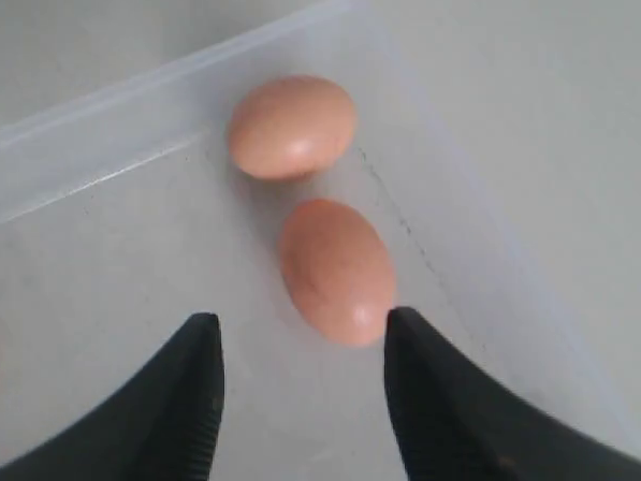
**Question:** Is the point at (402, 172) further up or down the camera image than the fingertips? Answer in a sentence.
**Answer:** In the camera image, the point at (402, 172) appears further up.

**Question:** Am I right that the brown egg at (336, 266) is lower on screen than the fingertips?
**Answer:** No.

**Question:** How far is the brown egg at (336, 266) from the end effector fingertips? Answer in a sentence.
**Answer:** The brown egg at (336, 266) sits 0.082 m from the gripper's fingertips.

